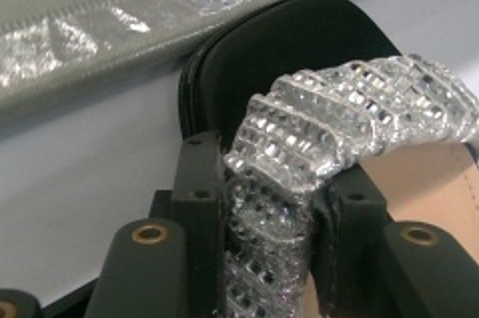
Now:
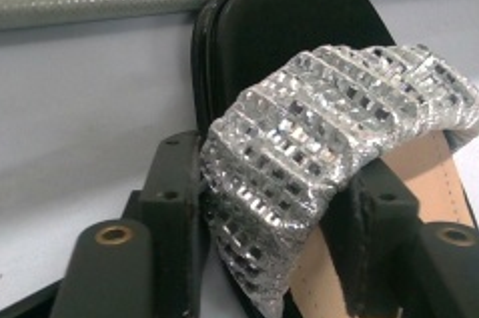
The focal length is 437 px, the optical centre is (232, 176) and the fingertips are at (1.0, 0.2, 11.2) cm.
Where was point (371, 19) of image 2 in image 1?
[368, 30]
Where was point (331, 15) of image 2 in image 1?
[320, 37]
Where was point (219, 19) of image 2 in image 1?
[202, 67]
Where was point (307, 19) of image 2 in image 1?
[290, 48]
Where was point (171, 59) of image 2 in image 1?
[164, 112]
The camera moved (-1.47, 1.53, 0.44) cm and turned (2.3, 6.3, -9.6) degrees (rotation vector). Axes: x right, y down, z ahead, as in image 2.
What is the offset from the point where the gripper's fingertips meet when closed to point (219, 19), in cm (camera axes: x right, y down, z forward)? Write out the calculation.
Same point in image 1: (202, 67)
Lens distortion: small
Without the rotation = (202, 67) rotated by (-2.3, -6.3, 9.6) degrees = (171, 77)
Disparity in y = 77 - 19 = 58 px
Pixels from centre = 77 - 176 = -99 px
Depth = (focal length * move down - pixels from centre * move ahead) / disparity = (437 * 1.53 - (-99) * 0.44) / 58 = (668.61 - (-43.56)) / 58 = 712.17 / 58 = 12.3 cm
Right of the camera = (x - centre x) * depth / focal length = (219 - 232) * 12.3 / 437 = -0.4 cm
Down from the camera = (y - centre y) * depth / focal length = (19 - 176) * 12.3 / 437 = -4.4 cm
From the fingertips = (right, down, depth) - fingertips = (-0.4, -4.4, 12.3) - (1.0, 0.2, 11.2) = (-1.4, -4.6, 1.1) cm
Between the fingers? no
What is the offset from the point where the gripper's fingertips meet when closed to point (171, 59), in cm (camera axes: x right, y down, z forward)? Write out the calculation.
Same point in image 1: (164, 112)
Lens distortion: small
Without the rotation = (164, 112) rotated by (-2.3, -6.3, 9.6) degrees = (125, 114)
Disparity in y = 114 - 59 = 55 px
Pixels from centre = 114 - 176 = -62 px
Depth = (focal length * move down - pixels from centre * move ahead) / disparity = (437 * 1.53 - (-62) * 0.44) / 55 = (668.61 - (-27.28)) / 55 = 695.89 / 55 = 12.7 cm
Right of the camera = (x - centre x) * depth / focal length = (171 - 232) * 12.7 / 437 = -1.8 cm
Down from the camera = (y - centre y) * depth / focal length = (59 - 176) * 12.7 / 437 = -3.4 cm
From the fingertips = (right, down, depth) - fingertips = (-1.8, -3.4, 12.7) - (1.0, 0.2, 11.2) = (-2.8, -3.6, 1.5) cm
Between the fingers? no
